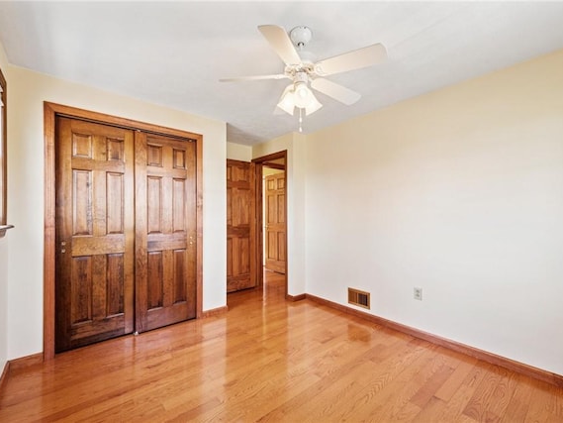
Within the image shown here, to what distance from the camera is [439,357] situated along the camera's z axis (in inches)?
92.0

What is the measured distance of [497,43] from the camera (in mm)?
1858

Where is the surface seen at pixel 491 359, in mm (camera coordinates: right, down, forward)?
(1685, 1187, 2239)

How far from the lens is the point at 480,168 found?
2.32 meters

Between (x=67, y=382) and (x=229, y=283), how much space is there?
2.35m

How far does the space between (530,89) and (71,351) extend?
424 cm

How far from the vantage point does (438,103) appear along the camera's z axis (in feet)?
8.42

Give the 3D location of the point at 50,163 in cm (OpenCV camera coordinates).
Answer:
(-189, -39, 221)

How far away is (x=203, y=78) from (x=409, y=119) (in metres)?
2.01

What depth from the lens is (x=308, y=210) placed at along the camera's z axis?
12.9 ft

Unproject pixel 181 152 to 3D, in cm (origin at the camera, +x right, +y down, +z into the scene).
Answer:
(-110, -65, 299)

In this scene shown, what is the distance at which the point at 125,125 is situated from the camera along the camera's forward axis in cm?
261

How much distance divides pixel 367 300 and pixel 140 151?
9.56ft

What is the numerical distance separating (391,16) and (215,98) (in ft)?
5.44

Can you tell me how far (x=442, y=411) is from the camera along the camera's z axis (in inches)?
67.1

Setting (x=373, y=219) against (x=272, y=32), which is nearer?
(x=272, y=32)

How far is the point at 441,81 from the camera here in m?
2.40

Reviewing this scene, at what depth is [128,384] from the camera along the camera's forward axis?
1.91 metres

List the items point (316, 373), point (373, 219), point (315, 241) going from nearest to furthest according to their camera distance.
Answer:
1. point (316, 373)
2. point (373, 219)
3. point (315, 241)

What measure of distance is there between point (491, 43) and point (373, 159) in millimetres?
1405

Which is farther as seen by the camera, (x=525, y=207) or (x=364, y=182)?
(x=364, y=182)

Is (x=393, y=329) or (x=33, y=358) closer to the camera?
(x=33, y=358)

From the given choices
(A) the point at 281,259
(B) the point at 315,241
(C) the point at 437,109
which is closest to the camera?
(C) the point at 437,109
